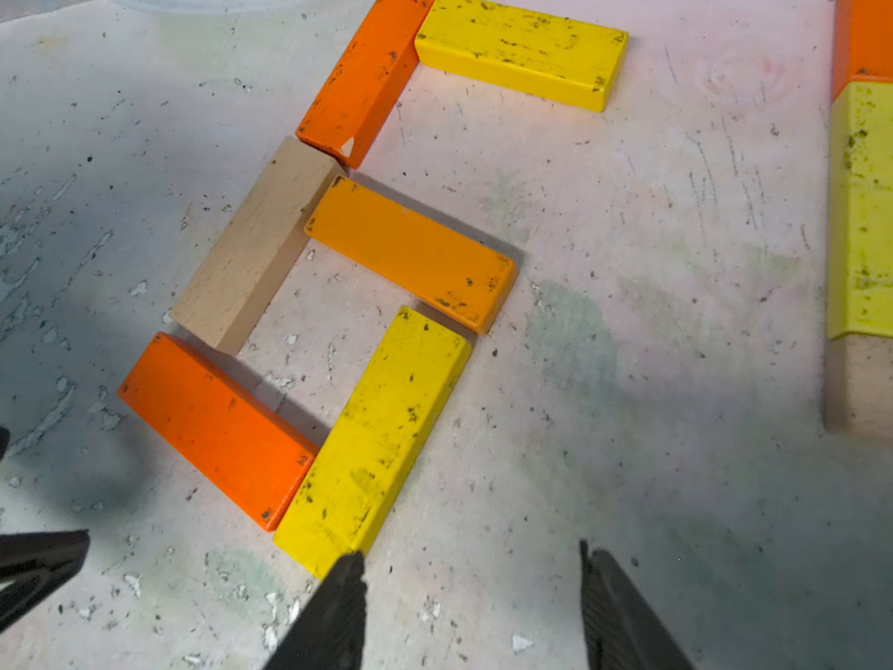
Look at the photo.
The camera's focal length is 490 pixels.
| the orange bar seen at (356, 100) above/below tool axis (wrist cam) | up: 6.3 cm |
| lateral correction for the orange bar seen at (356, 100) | left |
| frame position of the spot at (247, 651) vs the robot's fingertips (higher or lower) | lower |
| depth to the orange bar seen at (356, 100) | 22.0 cm |
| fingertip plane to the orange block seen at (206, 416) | 8.7 cm |
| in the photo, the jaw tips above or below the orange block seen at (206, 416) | below |
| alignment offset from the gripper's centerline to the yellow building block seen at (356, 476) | left: 3.8 cm, down: 4.2 cm |
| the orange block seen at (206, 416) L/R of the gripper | left |
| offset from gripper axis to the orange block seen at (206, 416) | left: 10.1 cm, down: 3.6 cm |
